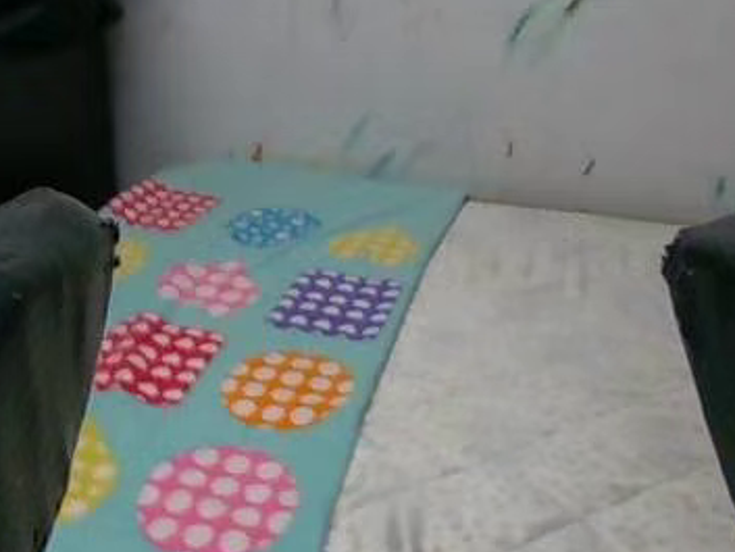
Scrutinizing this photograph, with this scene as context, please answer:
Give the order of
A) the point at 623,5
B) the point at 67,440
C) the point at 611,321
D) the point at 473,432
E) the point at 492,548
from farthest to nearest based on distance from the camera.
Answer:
the point at 623,5 → the point at 611,321 → the point at 473,432 → the point at 492,548 → the point at 67,440

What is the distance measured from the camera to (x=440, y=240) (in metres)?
1.15

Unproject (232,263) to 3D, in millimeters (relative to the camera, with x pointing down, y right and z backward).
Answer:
(-17, -168, -1051)

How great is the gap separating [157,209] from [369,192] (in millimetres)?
318

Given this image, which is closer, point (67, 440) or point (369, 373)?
point (67, 440)

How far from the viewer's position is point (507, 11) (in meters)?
1.20

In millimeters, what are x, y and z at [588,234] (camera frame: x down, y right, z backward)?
(-60, 309, -1200)

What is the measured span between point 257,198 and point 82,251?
1.16m

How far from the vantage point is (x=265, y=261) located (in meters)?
1.06

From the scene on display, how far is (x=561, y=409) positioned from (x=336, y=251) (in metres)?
0.38

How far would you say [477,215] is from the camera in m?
1.24

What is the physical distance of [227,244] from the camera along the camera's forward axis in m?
1.09

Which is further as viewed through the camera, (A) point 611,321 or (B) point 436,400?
(A) point 611,321

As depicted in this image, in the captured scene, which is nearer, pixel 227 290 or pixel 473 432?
pixel 473 432

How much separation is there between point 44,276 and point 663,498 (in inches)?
28.69

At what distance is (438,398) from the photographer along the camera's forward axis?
84.0 centimetres

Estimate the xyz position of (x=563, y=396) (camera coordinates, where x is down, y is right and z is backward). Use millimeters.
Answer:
(116, 190, -849)

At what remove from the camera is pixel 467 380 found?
0.87 m

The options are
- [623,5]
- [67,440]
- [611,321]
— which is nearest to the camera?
[67,440]

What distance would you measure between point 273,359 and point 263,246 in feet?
0.83

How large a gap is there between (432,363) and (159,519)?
0.33m

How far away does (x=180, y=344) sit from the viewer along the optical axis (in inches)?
35.08

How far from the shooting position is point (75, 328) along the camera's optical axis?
0.283 feet
